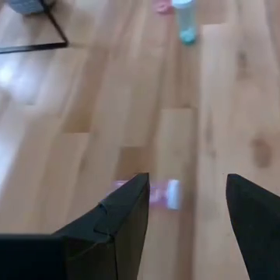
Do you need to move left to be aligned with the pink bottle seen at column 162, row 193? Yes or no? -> Yes.
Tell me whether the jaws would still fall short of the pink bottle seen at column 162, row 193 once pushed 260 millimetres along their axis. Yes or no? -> No.
